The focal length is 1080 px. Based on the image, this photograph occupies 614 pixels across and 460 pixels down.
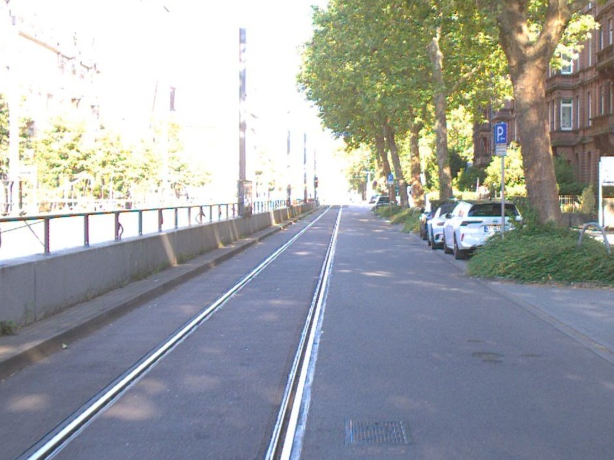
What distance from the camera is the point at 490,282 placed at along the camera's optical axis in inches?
769

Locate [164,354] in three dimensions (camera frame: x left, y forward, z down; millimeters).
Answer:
(1384, 10683, 1160)

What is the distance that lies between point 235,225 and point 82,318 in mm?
21406

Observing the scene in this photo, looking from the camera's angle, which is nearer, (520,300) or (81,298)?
(81,298)

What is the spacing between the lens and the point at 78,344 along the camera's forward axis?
11.1m

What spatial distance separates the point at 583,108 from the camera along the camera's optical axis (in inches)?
2837

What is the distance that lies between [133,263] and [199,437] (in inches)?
428

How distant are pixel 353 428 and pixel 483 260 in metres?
15.0

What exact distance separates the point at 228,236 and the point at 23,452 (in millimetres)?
24998

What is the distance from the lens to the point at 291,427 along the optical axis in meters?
7.31

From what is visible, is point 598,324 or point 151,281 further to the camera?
point 151,281

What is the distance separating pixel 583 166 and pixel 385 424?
67614 mm

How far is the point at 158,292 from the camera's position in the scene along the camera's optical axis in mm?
16645

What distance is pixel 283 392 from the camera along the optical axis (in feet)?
27.5

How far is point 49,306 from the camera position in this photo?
12551 millimetres

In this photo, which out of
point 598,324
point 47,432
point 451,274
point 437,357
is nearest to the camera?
point 47,432

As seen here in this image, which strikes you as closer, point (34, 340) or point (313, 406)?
point (313, 406)

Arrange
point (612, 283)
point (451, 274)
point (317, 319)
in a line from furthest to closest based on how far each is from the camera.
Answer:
point (451, 274)
point (612, 283)
point (317, 319)

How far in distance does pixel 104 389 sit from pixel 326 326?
4.24m

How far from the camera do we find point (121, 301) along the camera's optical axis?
1397cm

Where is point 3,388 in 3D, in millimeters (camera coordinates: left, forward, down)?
(2410, 8780, 1194)

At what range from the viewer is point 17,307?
1134 cm

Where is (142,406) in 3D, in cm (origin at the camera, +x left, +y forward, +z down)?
(118, 792, 121)
